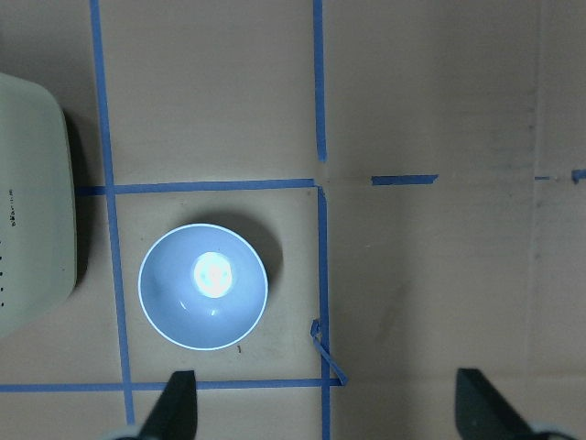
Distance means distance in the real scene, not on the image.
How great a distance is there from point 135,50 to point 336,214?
0.283 metres

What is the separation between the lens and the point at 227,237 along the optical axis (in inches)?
18.31

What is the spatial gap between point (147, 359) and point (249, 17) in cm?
40.9

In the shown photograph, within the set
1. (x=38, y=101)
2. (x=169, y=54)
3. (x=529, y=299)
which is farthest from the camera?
(x=529, y=299)

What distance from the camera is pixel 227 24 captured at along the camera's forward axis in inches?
17.87

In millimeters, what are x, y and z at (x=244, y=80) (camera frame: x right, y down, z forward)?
(-57, -152, 462)

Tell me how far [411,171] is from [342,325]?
0.639 ft

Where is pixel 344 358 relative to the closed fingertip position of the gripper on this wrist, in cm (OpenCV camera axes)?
(4.5, 10.7, 34.4)

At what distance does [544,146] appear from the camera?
0.465 m

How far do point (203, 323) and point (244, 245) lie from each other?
10.2 cm

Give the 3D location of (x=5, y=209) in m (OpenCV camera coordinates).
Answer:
(-0.246, -0.008, 0.356)

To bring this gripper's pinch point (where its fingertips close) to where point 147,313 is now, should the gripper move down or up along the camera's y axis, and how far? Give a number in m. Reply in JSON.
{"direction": "down", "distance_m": 0.040}

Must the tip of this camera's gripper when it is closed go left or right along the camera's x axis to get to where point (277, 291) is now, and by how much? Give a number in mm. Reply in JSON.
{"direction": "left", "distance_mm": 34}

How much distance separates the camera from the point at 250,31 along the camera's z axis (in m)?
0.455

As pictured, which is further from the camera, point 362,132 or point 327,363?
point 327,363

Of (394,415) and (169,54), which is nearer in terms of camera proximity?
(169,54)

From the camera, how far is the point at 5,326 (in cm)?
36.7

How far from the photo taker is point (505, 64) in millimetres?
455

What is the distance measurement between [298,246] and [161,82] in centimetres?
23.5

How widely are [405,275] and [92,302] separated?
1.210 feet

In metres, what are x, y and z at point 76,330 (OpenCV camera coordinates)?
(-0.263, 0.133, 0.505)

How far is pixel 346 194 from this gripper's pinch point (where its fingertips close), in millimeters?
331

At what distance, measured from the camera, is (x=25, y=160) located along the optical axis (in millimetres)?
381

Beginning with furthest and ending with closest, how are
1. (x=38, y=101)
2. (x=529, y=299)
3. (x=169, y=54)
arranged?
(x=529, y=299)
(x=169, y=54)
(x=38, y=101)

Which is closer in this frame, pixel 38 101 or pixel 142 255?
pixel 38 101

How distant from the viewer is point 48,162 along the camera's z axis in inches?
16.30

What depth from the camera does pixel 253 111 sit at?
0.466 m
